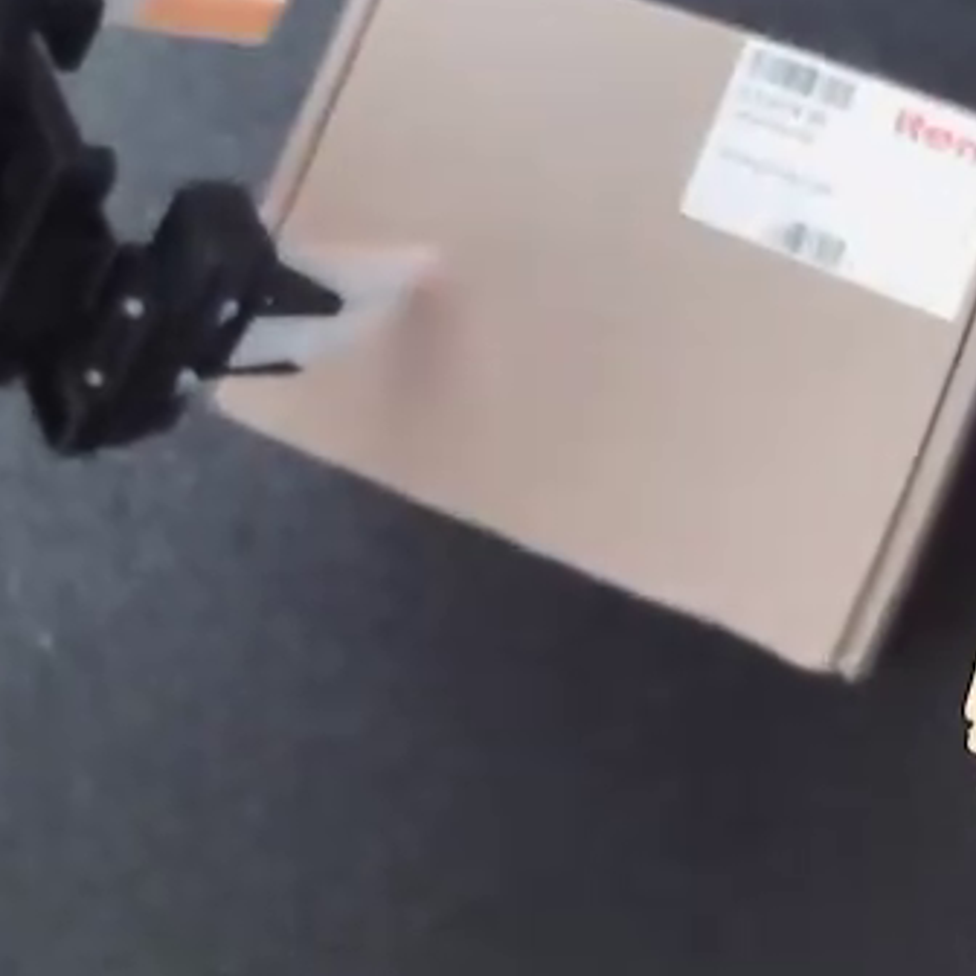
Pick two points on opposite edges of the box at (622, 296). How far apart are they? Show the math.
Actual size ≈ 12.8 cm
Opposite edges: (527, 547), (726, 26)
Size in pixels = √((726 - 527)² + (547 - 26)²) = 558 px
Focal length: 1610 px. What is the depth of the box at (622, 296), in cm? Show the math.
Depth = focal length × actual size / size in pixels = 1610 × 12.8 / 558 = 36.9 cm
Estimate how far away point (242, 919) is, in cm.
45.4
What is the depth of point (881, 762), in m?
0.399
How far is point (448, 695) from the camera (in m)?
0.445
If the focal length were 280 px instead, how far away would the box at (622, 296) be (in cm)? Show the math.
Depth = focal length × actual size / size in pixels = 280 × 12.8 / 558 = 6.4 cm
